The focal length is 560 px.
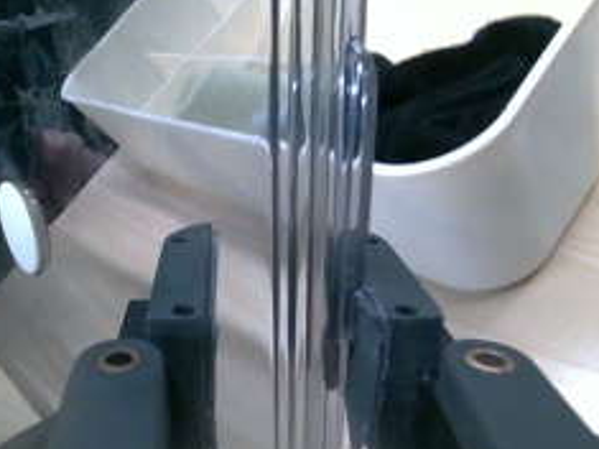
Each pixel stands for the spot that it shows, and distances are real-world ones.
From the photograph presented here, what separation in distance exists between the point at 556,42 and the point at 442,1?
0.14 m

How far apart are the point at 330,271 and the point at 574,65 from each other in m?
0.12

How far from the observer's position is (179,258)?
0.09 metres

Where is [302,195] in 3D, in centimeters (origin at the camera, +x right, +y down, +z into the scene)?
(0.0, -0.4, 8.2)

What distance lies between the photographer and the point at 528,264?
196 millimetres

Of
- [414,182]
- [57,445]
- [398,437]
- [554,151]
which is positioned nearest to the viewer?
[57,445]

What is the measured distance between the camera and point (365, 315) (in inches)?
3.23

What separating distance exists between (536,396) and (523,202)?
0.386 ft

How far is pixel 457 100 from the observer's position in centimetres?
16.5

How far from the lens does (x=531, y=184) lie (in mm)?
173

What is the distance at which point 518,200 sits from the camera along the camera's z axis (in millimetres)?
172

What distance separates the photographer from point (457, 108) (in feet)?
0.54

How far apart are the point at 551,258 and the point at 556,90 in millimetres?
66

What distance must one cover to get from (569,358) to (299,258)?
0.429 ft

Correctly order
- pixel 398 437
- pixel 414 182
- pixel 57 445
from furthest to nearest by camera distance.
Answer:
pixel 414 182 > pixel 398 437 > pixel 57 445

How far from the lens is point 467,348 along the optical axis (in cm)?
7.6

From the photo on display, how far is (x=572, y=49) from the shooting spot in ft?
0.53

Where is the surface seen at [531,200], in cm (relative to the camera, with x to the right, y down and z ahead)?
(6.8, -0.7, 17.7)

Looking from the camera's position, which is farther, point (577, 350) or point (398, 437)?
point (577, 350)

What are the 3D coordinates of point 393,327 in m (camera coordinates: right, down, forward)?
(0.012, 0.014, 0.076)

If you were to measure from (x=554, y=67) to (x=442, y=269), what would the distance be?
74 mm

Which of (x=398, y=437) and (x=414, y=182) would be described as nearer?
(x=398, y=437)
